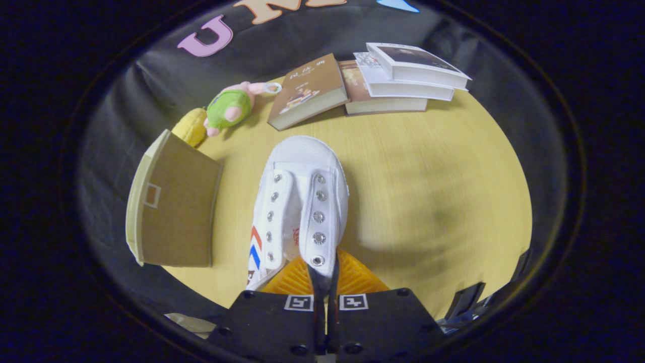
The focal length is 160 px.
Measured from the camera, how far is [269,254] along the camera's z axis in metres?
0.117

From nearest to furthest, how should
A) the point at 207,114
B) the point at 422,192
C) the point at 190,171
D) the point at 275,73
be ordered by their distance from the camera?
the point at 422,192, the point at 190,171, the point at 207,114, the point at 275,73

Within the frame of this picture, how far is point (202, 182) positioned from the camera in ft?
0.893

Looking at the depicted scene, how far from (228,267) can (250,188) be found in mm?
190

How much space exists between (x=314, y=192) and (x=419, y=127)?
0.777ft

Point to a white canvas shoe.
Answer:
[302,194]

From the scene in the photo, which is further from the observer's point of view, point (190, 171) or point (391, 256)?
point (190, 171)

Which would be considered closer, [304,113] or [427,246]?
[427,246]

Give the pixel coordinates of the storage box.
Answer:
(174, 202)

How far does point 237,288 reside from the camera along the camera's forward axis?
0.225m

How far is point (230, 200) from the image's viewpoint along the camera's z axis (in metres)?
0.295

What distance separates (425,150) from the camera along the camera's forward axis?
22.4cm

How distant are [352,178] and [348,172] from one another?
14mm

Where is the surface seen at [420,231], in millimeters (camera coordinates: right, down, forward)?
(125, 67, 188)

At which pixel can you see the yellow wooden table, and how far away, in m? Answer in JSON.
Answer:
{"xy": [429, 192], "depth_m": 0.204}

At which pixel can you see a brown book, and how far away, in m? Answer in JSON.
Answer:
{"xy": [310, 91], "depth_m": 0.257}

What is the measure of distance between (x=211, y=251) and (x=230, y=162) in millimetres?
233

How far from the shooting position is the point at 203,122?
409 millimetres

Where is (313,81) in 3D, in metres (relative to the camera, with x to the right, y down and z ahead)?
(-0.027, -0.251, 0.272)

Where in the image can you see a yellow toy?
(192,126)

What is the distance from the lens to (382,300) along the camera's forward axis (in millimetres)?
61

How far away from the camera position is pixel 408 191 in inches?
8.38
